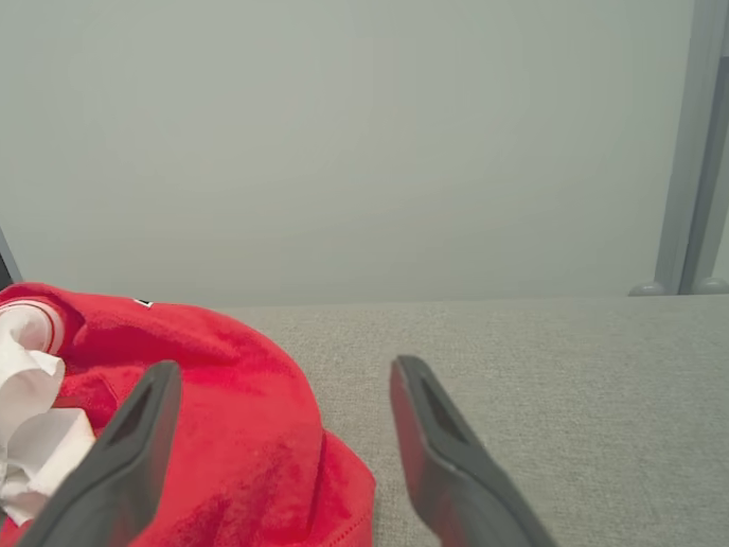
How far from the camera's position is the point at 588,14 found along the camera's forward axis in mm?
598

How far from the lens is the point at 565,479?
23.8 cm

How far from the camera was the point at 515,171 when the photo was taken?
0.67 meters

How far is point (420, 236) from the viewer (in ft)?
2.34

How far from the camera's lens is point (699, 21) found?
23.25 inches

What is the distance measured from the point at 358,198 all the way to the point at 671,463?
0.52m

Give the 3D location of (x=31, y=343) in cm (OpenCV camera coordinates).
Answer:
(-16.9, 3.5, 24.3)

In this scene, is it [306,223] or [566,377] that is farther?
[306,223]

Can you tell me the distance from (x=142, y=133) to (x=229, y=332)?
535 mm

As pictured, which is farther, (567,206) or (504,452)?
(567,206)

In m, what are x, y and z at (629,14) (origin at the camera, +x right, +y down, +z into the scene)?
(0.261, -0.256, 0.594)

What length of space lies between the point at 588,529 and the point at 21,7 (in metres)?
0.83

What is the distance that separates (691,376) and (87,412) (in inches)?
12.63

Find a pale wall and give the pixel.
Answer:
(288, 95)

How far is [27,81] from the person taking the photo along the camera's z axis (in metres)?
0.69

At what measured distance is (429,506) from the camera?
8.3 centimetres

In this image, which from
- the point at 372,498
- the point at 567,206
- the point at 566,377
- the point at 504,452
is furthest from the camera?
the point at 567,206

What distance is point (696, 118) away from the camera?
2.049 feet
